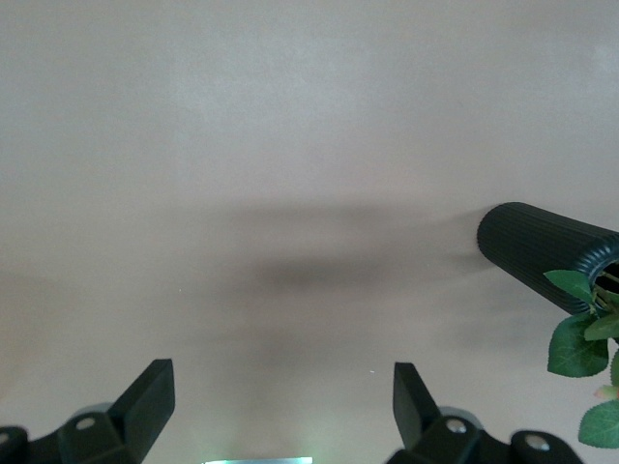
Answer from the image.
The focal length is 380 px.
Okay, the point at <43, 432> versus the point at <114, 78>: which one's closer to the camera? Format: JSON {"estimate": "point at <114, 78>"}
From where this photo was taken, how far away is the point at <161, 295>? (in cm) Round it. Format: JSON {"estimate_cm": 54}
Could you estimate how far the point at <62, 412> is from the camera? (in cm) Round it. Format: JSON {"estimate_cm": 58}
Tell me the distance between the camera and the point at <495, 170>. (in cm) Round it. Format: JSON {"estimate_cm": 52}
